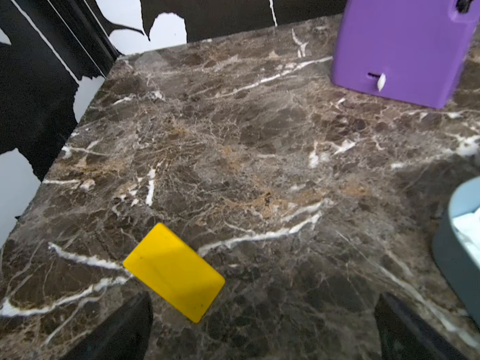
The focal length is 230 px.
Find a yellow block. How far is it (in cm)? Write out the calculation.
Location: (161, 261)
Endpoints: (140, 242), (211, 303)
Span in the image = √((211 - 140)² + (303 - 242)²) = 94 px
Actual span ≈ 5.7 cm
Distance from the camera = focal length · actual span / span in the image = 230 · 5.7 / 94 = 13.9 cm
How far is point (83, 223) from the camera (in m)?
0.203
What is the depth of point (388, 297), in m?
0.088
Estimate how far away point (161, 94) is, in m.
0.299
